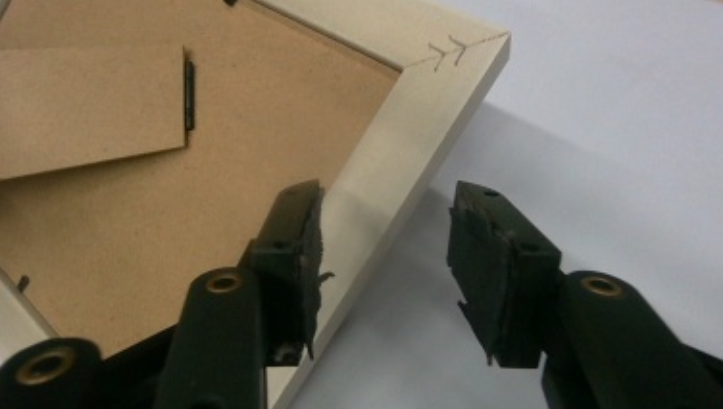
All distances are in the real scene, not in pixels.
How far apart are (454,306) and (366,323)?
1.46 inches

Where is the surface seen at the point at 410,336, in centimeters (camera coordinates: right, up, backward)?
(2.0, -5.4, -17.0)

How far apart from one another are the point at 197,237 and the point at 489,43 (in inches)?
4.67

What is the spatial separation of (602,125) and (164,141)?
19.5 centimetres

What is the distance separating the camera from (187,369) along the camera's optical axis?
52mm

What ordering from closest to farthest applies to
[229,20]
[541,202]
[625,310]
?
1. [625,310]
2. [229,20]
3. [541,202]

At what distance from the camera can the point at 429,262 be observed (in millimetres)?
182

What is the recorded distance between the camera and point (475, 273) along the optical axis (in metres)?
0.09

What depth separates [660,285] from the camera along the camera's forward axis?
0.17 metres

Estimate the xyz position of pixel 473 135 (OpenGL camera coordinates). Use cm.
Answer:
(5.5, 3.4, -20.6)

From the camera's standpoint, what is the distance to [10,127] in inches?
5.86

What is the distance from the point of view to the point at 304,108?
5.73 inches

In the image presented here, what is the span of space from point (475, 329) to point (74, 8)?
0.22 metres

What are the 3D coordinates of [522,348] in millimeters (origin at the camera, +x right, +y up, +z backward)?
(29, -26, -78)

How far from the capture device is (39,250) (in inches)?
6.68

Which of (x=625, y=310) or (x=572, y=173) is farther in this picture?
(x=572, y=173)

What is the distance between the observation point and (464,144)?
20.4 centimetres

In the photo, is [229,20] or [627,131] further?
[627,131]

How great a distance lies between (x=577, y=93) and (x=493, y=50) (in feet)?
0.35

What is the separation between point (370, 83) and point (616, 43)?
0.16m

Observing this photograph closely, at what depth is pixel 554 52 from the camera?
0.22 meters

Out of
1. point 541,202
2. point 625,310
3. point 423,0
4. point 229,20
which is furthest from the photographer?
point 541,202
